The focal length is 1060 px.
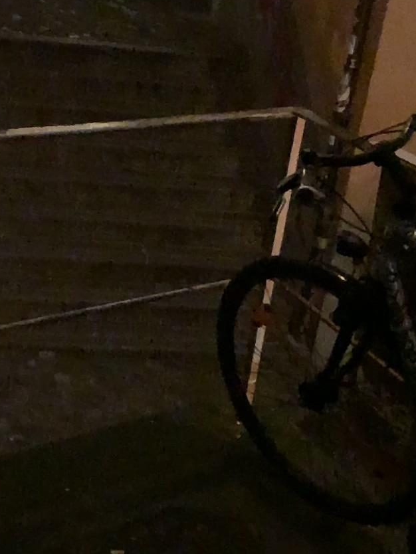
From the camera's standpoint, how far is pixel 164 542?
244 cm

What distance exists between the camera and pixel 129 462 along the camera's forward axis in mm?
2727

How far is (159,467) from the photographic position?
2.72 meters

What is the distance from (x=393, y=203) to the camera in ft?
7.80
